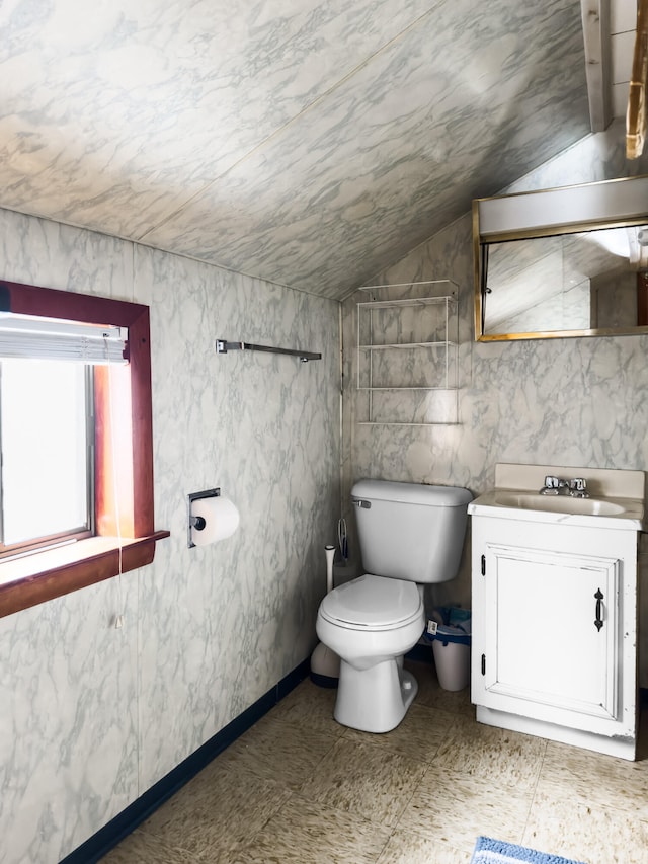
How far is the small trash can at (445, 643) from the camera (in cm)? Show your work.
Opposite edges: (448, 605), (448, 691)
Real span: about 38.2 cm
Span in the image = 691 - 605 = 86 px
Focal length: about 630 px
Depth = focal length * real span / span in the image = 630 * 38.2 / 86 = 279.8 cm
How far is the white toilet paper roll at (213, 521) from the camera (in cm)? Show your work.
Opposite edges: (214, 497), (214, 544)
Real span: about 15.8 cm
Span in the image = 544 - 497 = 47 px
Depth = focal length * real span / span in the image = 630 * 15.8 / 47 = 211.8 cm
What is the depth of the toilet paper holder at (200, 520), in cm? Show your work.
Opposite edges: (219, 487), (189, 548)
Real span: about 23.3 cm
Span in the image = sqrt((219 - 189)^2 + (548 - 487)^2) = 68 px
Depth = focal length * real span / span in the image = 630 * 23.3 / 68 = 215.9 cm
